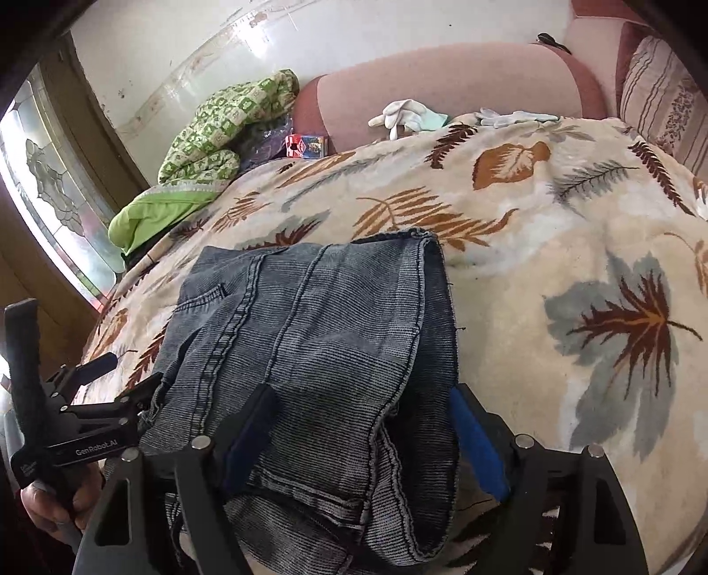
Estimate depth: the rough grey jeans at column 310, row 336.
5.2 inches
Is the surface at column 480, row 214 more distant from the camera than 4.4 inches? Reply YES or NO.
YES
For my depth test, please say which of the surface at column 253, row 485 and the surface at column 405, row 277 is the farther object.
the surface at column 405, row 277
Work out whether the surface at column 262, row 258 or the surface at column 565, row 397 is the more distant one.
the surface at column 262, row 258
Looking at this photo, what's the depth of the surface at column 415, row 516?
3.1 inches
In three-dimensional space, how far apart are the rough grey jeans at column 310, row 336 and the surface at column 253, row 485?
3.0 inches
